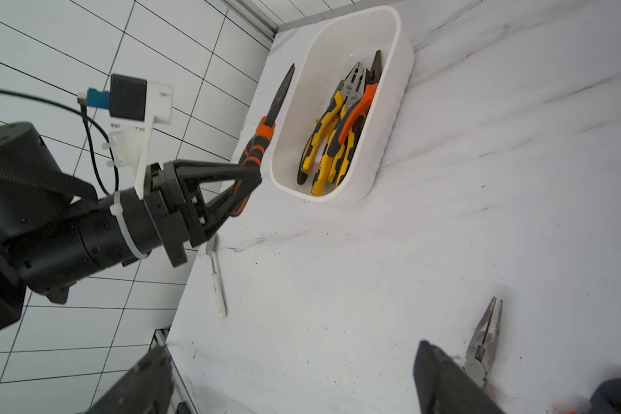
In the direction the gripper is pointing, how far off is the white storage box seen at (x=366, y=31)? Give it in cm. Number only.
42.8

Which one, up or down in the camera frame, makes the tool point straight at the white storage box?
up

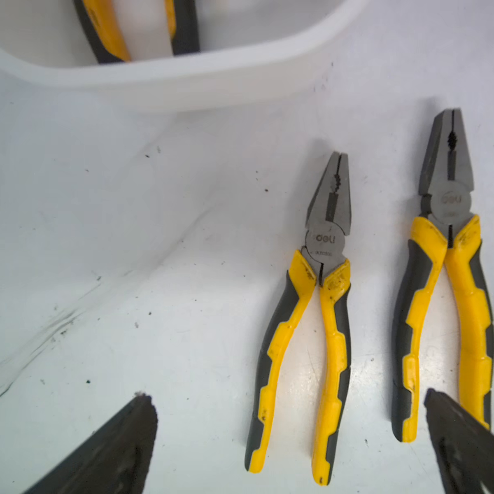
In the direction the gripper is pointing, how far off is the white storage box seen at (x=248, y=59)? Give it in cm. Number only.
4.9

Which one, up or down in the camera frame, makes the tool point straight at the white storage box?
up

